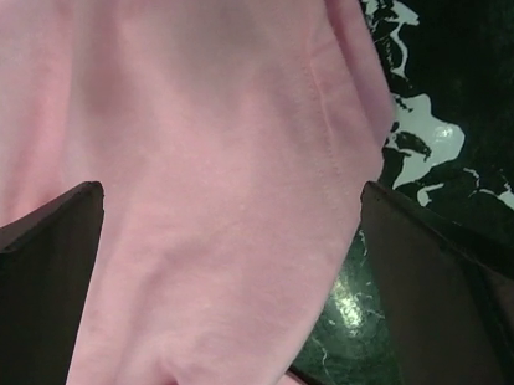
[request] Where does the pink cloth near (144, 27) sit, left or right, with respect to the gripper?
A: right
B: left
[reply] B
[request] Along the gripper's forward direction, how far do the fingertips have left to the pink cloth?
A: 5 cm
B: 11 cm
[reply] A
